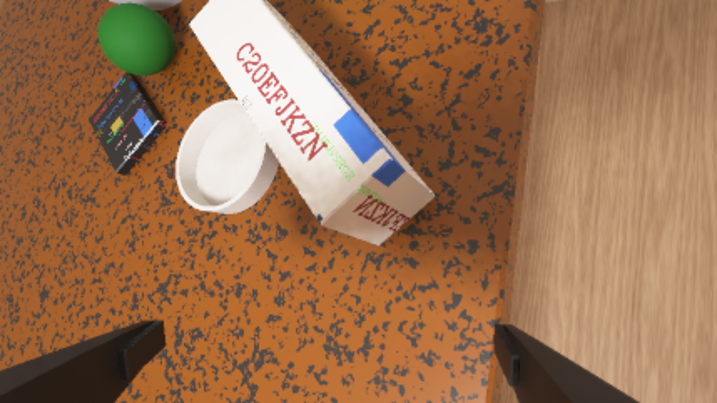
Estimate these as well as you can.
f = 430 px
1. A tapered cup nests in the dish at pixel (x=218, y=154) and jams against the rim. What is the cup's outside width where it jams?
2.3 inches.
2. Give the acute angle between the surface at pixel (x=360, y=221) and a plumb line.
0°.
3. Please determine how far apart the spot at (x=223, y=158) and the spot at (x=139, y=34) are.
3.6 inches.
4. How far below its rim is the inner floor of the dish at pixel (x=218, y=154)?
0.5 inches.
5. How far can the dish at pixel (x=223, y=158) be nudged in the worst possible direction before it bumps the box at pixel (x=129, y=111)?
1.5 inches.
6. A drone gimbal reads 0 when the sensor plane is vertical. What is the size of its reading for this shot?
59°.
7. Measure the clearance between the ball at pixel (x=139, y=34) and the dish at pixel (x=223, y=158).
2.2 inches.
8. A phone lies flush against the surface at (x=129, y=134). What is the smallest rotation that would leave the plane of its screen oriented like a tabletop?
0°.
